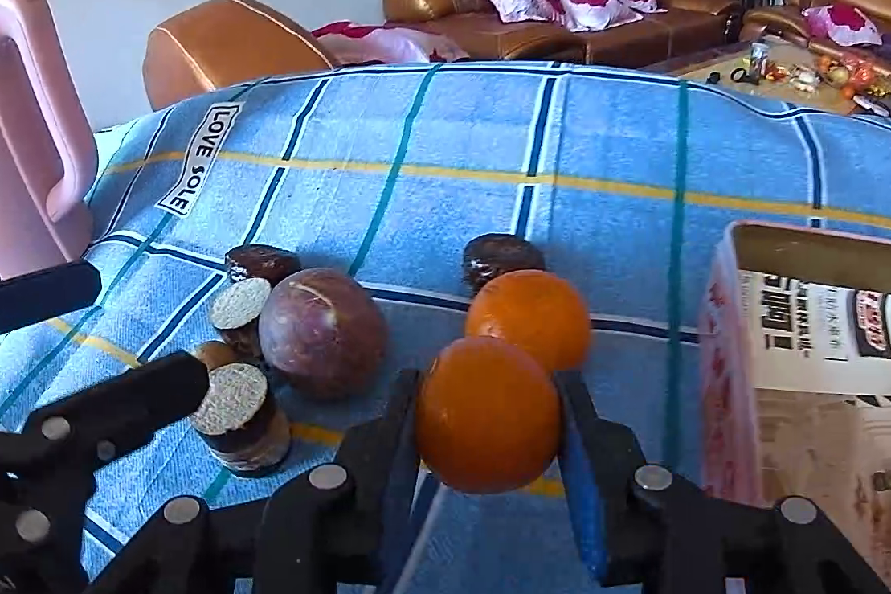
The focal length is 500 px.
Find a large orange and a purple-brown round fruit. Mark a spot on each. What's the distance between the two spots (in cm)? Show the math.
Large orange: pixel (485, 403), depth ≈ 9.9 cm
Purple-brown round fruit: pixel (324, 333), depth ≈ 16.1 cm
Gap in the image plane ≈ 5.5 cm
Depth gap = 16.1 - 9.9 = 6.2 cm
Total distance = sqrt(gap in the image plane^2 + depth gap^2) = sqrt(5.5^2 + 6.2^2) = 8.3 cm
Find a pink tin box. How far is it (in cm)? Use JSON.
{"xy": [789, 247], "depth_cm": 18.3}
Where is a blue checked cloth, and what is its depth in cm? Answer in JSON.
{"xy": [369, 170], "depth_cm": 27.8}
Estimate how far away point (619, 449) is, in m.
0.084
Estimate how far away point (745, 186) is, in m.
0.231
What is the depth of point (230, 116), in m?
0.317
